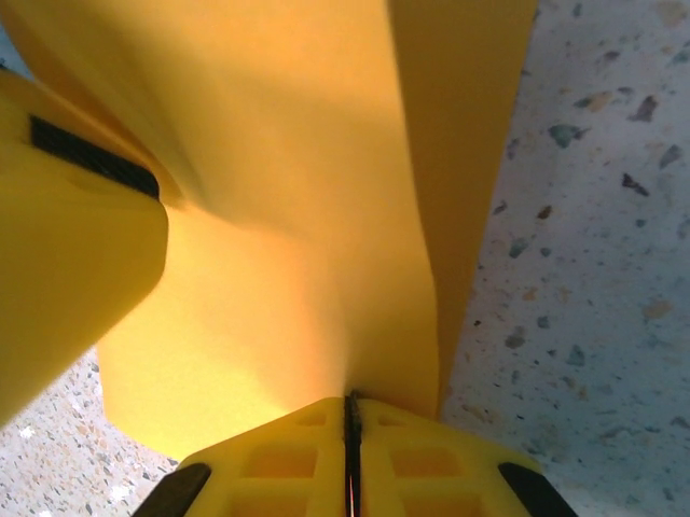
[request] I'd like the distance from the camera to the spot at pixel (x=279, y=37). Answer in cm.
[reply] Estimated at 7.2 centimeters.
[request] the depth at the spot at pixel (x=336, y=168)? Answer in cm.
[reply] Its depth is about 7.5 centimeters.
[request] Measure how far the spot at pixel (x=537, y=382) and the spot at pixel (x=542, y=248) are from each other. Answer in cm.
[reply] I get 2.5 centimeters.
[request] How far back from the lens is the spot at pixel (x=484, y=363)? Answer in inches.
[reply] Its depth is about 3.0 inches.
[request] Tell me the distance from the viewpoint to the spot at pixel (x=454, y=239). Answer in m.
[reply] 0.072 meters, roughly.
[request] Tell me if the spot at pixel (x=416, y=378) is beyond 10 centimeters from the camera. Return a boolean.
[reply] False
